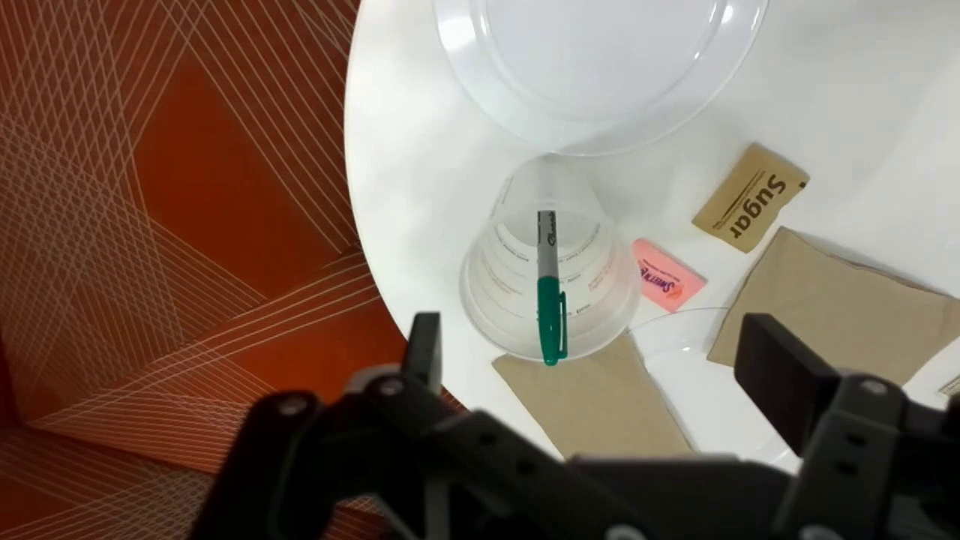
### how wide the sugar packet at 750,196 is?
approximately 45 mm

### Distance, the pink packet at 667,276 to the cup at 492,296?
approximately 146 mm

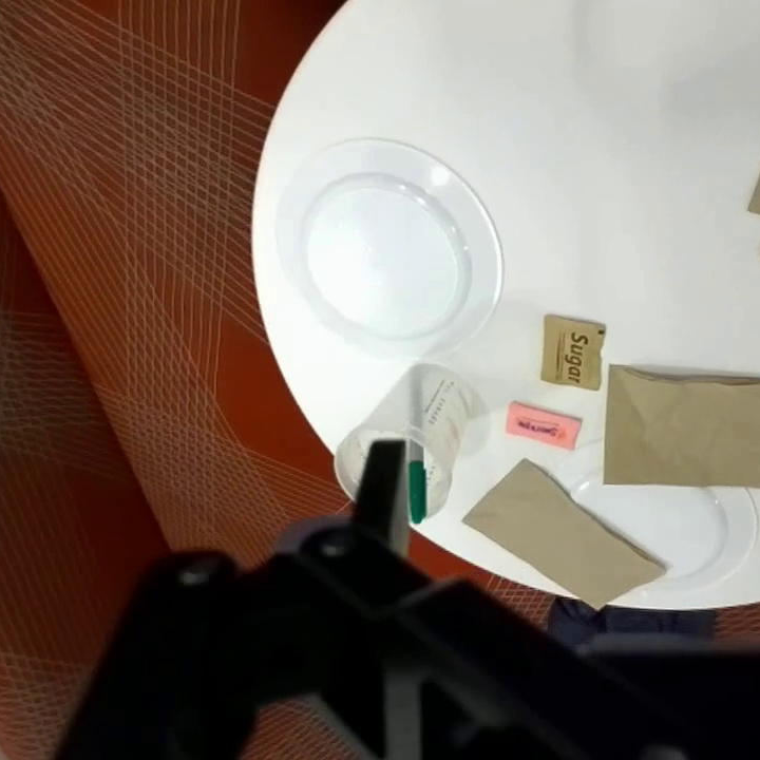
### Distance, the sugar packet at 573,352 to the cup at 444,413?
approximately 121 mm

